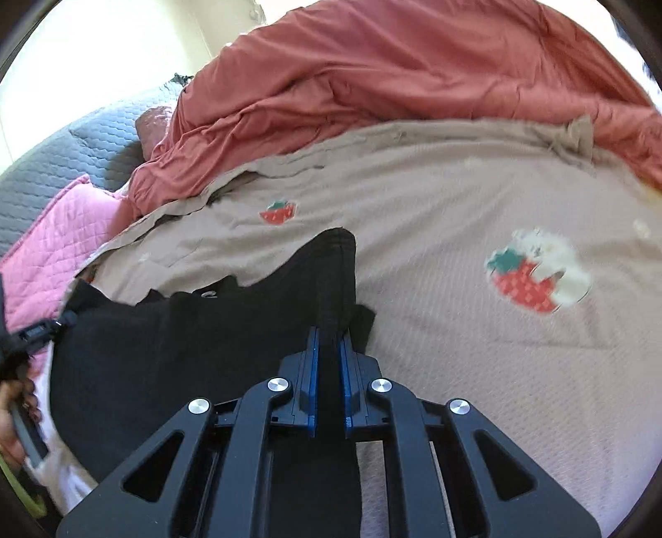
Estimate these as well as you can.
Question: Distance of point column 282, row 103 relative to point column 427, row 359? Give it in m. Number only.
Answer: 0.489

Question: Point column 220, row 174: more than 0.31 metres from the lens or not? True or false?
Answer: true

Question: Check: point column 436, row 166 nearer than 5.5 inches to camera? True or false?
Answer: false

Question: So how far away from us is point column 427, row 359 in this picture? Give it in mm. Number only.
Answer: 149

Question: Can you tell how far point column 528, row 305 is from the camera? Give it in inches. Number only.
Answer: 5.6

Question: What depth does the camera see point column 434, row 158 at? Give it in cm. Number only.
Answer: 31.9

